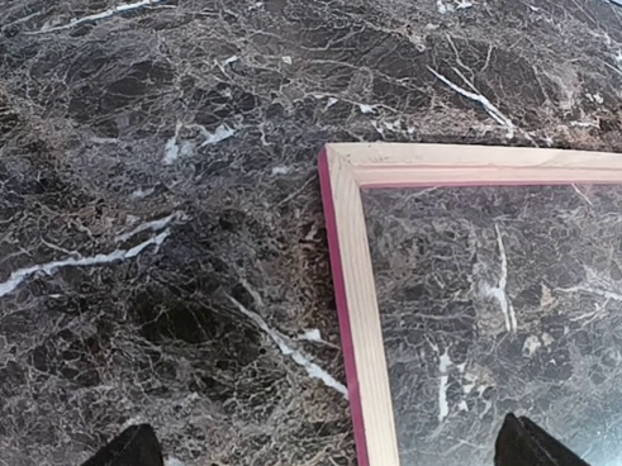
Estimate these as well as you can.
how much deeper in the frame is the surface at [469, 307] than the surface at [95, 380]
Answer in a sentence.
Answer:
The surface at [469, 307] is 5.4 cm farther back.
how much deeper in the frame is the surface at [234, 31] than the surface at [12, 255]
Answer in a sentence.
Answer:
The surface at [234, 31] is 6.8 cm farther back.
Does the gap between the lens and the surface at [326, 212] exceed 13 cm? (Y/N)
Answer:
Y
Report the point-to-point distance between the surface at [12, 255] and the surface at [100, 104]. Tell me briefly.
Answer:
Just about 10.2 cm.
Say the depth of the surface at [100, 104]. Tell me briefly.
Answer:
Maybe 23.3 cm.
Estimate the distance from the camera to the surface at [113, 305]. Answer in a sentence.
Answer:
I'd estimate 20.6 cm.
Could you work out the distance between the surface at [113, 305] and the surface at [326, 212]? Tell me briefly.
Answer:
Best guess: 12.4 cm.
